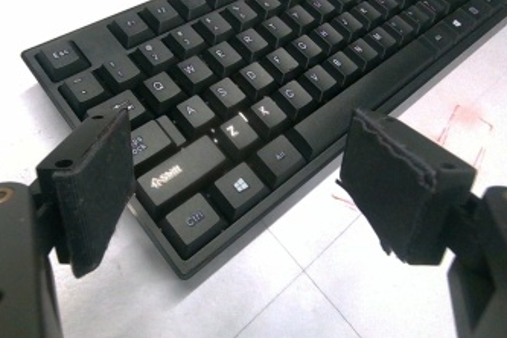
**How far off is the Ctrl key seen at (192, 224) from the keyboard seen at (241, 63), in inches? Number only.**
3.4

**Do you know how wide the Ctrl key seen at (192, 224) is, in inches? Number only.**
0.8

**How far is the keyboard from where the picture was taken, in inches? Number only.**
6.5

